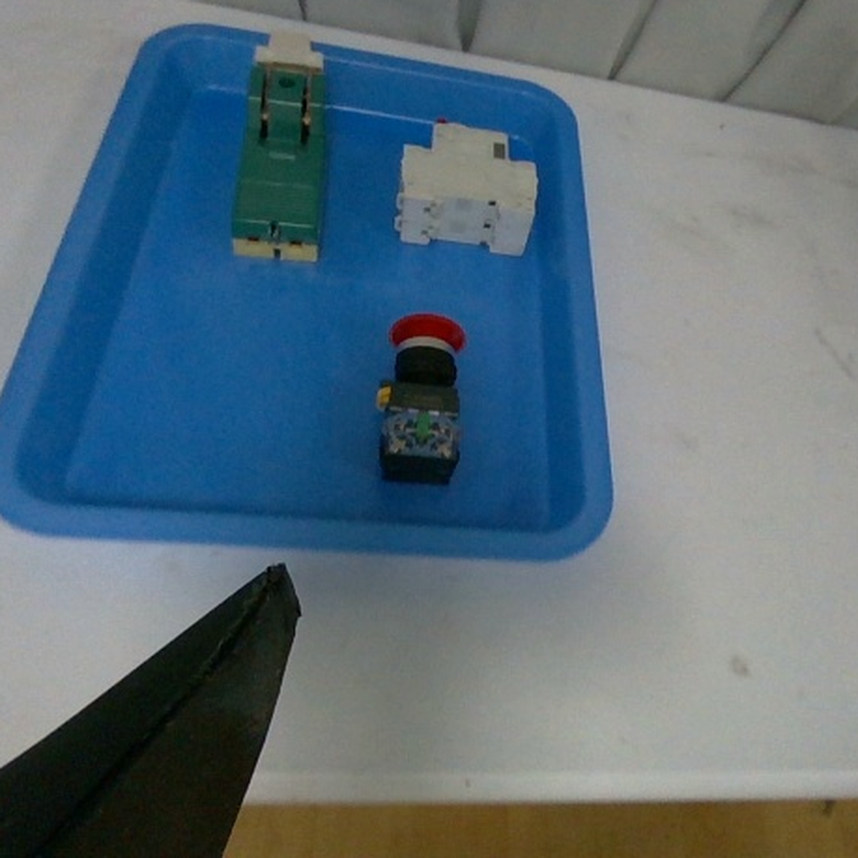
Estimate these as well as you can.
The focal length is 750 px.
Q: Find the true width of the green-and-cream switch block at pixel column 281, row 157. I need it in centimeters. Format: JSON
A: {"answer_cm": 4.3}
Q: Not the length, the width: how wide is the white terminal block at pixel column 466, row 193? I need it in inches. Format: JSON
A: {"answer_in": 3.0}
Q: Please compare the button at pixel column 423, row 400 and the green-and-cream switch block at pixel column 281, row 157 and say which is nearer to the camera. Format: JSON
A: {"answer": "button"}
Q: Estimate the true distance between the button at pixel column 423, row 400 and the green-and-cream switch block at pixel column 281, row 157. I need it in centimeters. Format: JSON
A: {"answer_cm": 16.6}
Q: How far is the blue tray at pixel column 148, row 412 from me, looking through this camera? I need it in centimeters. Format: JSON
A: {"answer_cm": 34.6}
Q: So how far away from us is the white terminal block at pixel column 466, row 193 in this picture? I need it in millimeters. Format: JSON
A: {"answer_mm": 408}
